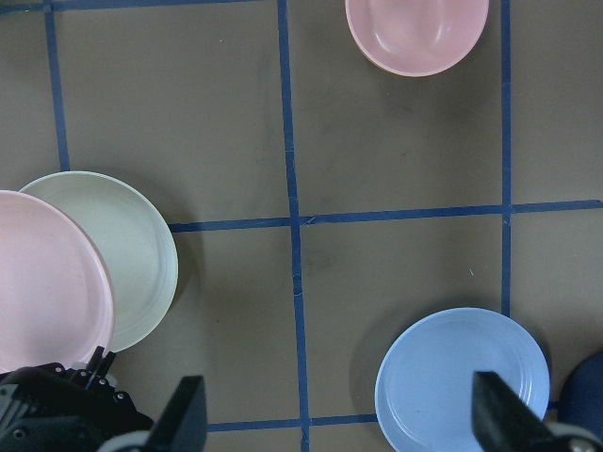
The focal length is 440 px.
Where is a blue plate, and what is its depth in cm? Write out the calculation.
Location: (430, 364)
Endpoints: (377, 379), (548, 379)
Size in the image = 548 - 377 = 171 px
True size: about 19.5 cm
Distance = focal length * true size / size in the image = 440 * 19.5 / 171 = 50.2 cm
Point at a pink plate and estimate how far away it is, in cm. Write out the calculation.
Location: (415, 38)
Endpoints: (353, 38), (478, 38)
Size in the image = 478 - 353 = 125 px
True size: about 12.0 cm
Distance = focal length * true size / size in the image = 440 * 12.0 / 125 = 42.2 cm
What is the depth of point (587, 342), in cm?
51.4
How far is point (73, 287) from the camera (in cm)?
39.7
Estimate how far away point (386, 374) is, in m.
0.503
